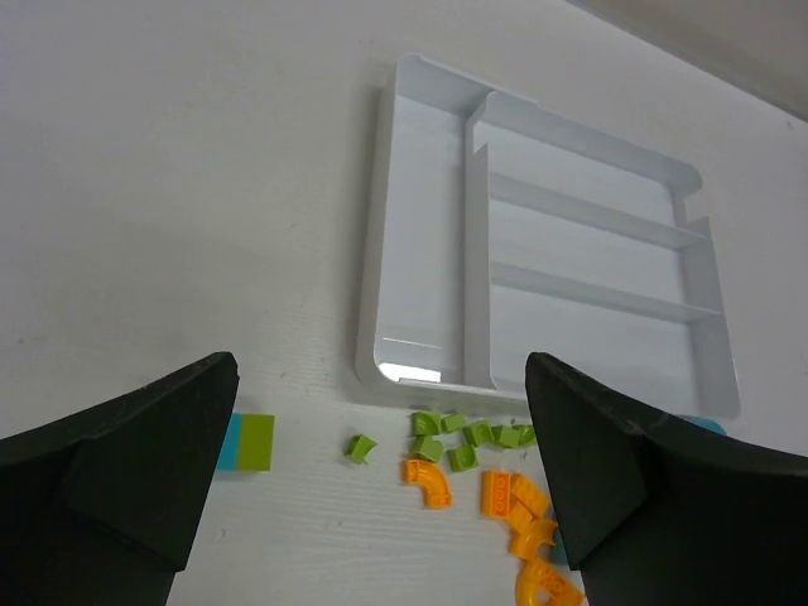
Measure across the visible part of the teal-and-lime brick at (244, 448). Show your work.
True size ≈ 3.1 cm
Opposite edges: (243, 471), (247, 415)
Size in pixels = sqrt((247 - 243)^2 + (471 - 415)^2) = 56 px
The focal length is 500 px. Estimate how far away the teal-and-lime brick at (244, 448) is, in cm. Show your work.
Distance = focal length * true size / size in pixels = 500 * 3.1 / 56 = 27.7 cm
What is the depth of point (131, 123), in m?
0.335
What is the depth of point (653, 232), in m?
0.484
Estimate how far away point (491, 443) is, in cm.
37.2
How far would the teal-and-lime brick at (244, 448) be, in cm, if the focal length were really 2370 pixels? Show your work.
Distance = focal length * true size / size in pixels = 2370 * 3.1 / 56 = 131.2 cm
